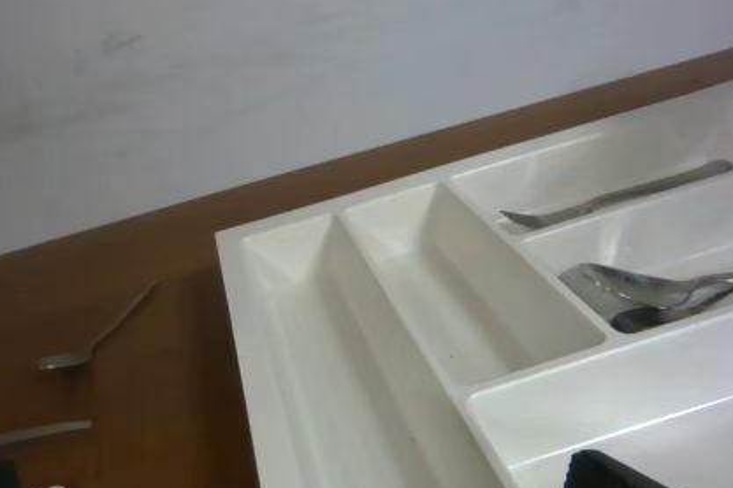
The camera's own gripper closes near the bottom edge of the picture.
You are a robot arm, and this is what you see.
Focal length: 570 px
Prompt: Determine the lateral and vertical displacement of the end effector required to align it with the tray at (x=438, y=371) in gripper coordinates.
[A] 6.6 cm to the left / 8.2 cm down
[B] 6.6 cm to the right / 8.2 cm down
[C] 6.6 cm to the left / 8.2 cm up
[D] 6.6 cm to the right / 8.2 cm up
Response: [B]

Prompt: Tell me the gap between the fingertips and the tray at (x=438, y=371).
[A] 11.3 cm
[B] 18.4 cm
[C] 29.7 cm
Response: [B]

